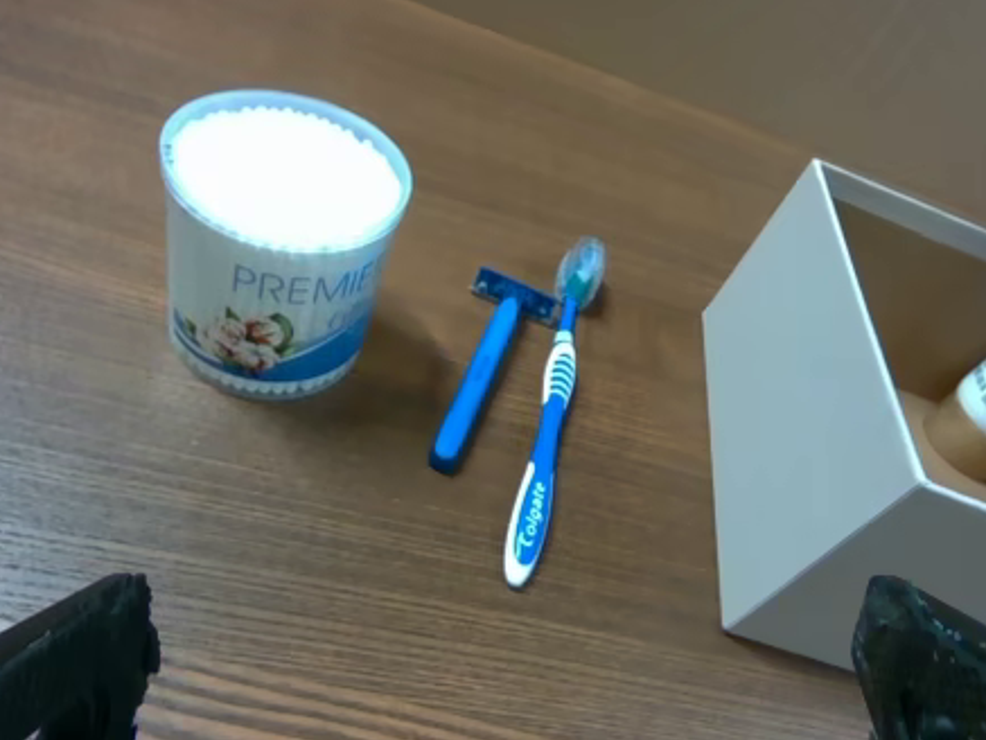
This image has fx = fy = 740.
- Suppose someone stood far beyond both objects, looking straight back toward the camera. Which would be farther from them, the round white-lidded jar seen at column 285, row 172 or the blue razor seen at column 524, row 303?
- The round white-lidded jar
- If the round white-lidded jar seen at column 285, row 172 were perfectly sharp in this shot, would any blur on the blue razor seen at column 524, row 303 come from it being behind the focus or in front of the focus?
- Behind the focus
- A person faces the camera. To push the round white-lidded jar seen at column 285, row 172 toward the blue toothbrush seen at column 585, row 262, which way should they slide it, their left or right?
- Left
- Moving the round white-lidded jar seen at column 285, row 172 the least distance sideways to touch a side border, which border, left or right, would it touch?
- Left
- In standard image coordinates, where y grows downward, which of the blue razor seen at column 524, row 303 or the round white-lidded jar seen at column 285, row 172 has the smaller y value?
- The round white-lidded jar
